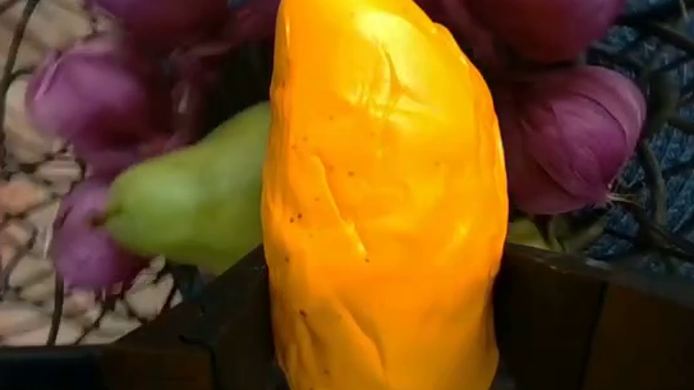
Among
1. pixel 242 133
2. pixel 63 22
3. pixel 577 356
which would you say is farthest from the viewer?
pixel 63 22

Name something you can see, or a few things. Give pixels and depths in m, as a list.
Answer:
- yellow-orange mango (387, 187): 0.076 m

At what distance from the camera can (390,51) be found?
76 millimetres

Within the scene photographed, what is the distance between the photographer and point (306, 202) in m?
0.078

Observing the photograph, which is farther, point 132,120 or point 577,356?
point 132,120

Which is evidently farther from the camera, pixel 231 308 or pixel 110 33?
pixel 110 33

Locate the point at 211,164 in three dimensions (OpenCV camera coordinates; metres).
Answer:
(-0.037, -0.009, 0.113)

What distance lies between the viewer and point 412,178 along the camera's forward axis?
0.077 m

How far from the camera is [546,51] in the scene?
123mm

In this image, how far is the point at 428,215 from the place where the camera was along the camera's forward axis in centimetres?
7.8

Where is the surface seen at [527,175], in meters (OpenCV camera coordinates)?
(0.057, -0.006, 0.132)

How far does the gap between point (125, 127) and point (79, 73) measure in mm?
21

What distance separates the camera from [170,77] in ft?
0.458

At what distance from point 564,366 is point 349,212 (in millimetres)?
44

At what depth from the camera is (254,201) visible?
0.113 metres

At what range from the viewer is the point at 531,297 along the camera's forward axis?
78 mm

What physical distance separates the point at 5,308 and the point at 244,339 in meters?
0.385

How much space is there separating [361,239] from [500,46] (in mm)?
88
